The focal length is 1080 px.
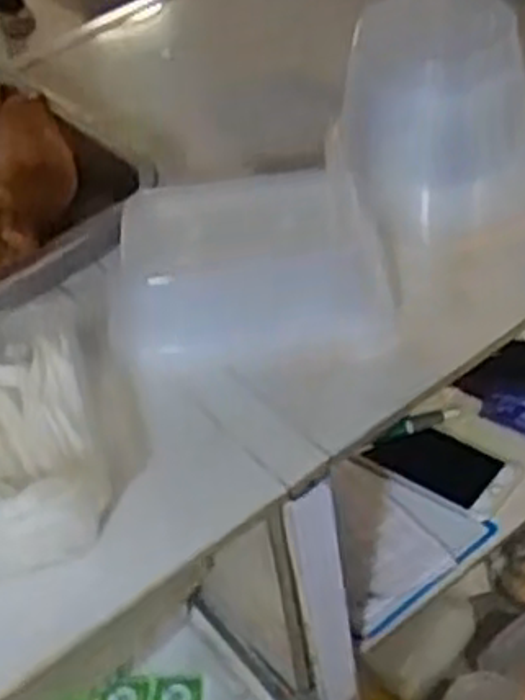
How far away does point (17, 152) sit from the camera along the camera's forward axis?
0.765 meters

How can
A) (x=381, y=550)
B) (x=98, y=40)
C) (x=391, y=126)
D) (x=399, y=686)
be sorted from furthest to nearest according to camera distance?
1. (x=399, y=686)
2. (x=98, y=40)
3. (x=381, y=550)
4. (x=391, y=126)

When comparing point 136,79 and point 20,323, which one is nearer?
point 20,323

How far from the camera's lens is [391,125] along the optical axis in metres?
0.654

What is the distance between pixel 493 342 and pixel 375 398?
8.4cm

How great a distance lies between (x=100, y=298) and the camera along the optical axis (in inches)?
27.62

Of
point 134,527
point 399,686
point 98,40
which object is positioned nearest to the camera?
point 134,527

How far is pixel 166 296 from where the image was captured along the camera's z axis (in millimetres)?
596

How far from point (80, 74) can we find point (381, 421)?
0.489m

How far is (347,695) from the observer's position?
2.407ft

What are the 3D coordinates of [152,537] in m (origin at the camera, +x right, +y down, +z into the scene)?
(-0.057, 0.097, 0.554)

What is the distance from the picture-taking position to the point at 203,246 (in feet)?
1.996

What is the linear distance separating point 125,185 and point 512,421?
1.208 ft

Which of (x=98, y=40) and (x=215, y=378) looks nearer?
(x=215, y=378)

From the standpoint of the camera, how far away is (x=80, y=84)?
3.081 feet

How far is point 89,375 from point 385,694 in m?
0.721

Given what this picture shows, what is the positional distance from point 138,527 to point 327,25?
0.616m

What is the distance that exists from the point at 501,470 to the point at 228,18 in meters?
0.456

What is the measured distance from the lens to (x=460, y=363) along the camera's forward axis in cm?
61.5

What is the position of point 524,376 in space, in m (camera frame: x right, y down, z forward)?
(0.214, 0.023, 0.875)

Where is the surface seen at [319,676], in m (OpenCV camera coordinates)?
(0.038, 0.220, 0.708)

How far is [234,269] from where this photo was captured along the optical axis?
614 mm
